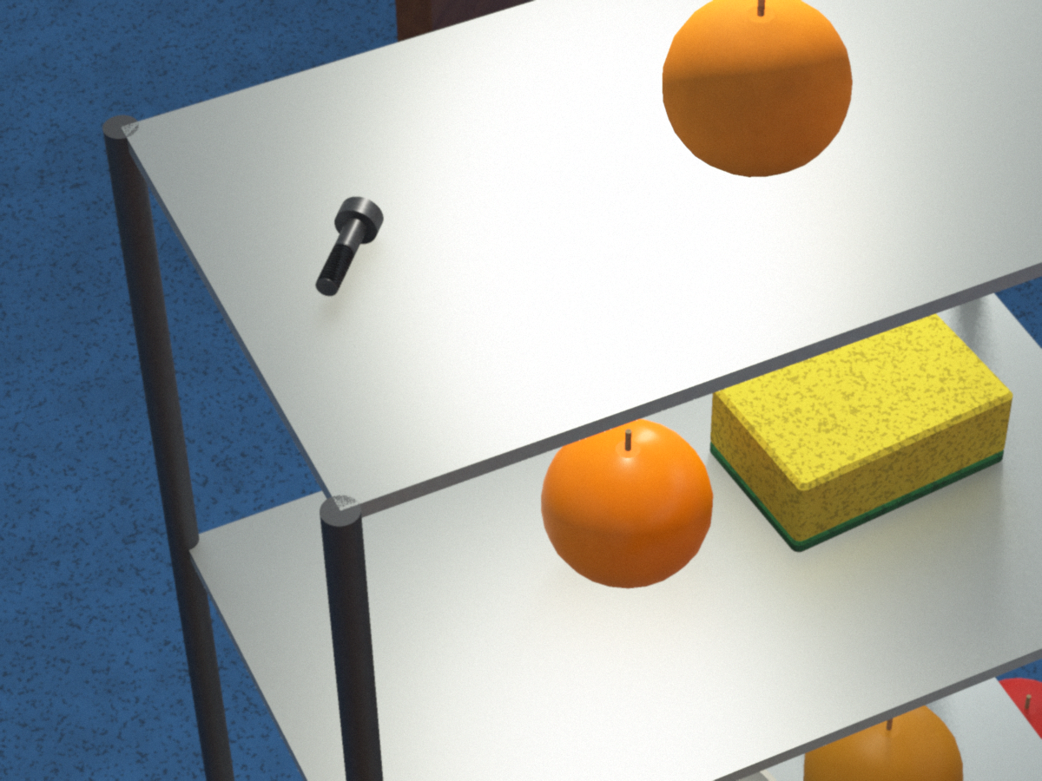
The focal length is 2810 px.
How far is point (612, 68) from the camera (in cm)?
101.1
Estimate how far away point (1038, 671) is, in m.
2.792
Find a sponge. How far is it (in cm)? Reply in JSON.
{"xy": [860, 429], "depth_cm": 113.4}
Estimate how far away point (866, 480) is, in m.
1.131
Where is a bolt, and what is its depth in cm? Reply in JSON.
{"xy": [353, 232], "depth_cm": 93.6}
